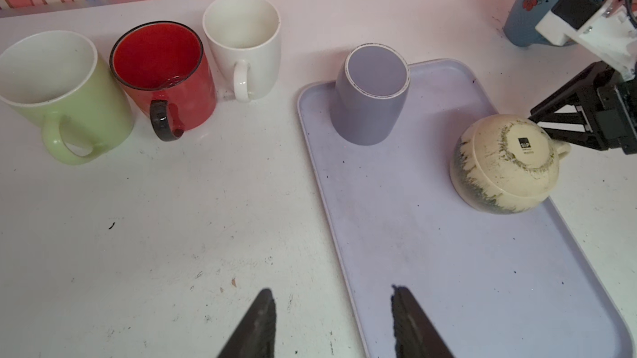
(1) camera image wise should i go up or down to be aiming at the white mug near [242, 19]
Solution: Up
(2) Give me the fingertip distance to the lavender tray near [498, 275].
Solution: 312mm
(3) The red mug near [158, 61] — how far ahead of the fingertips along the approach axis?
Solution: 300mm
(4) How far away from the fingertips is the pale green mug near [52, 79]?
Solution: 375mm
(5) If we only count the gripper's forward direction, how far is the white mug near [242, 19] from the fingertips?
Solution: 320mm
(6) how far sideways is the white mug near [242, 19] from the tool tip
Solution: 105mm left
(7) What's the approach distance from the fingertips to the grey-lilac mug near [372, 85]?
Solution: 250mm
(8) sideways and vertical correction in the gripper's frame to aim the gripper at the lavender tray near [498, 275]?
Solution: 182mm right, 189mm down
